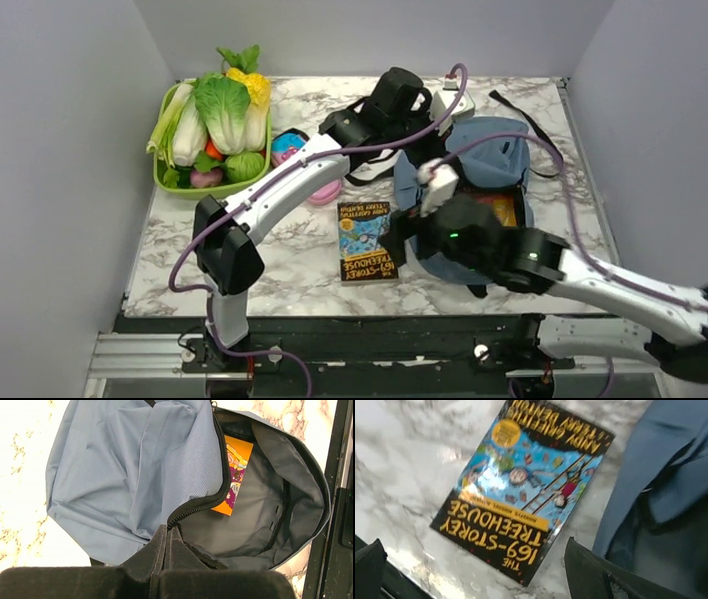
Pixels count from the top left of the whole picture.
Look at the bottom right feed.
Query: length the treehouse book at [525, 483] please
[cm] Roughly is fine. Leave out the unit.
Result: 19
Query: is the treehouse book at [525, 483] over 5 cm wide
Reply YES or NO.
Result: YES
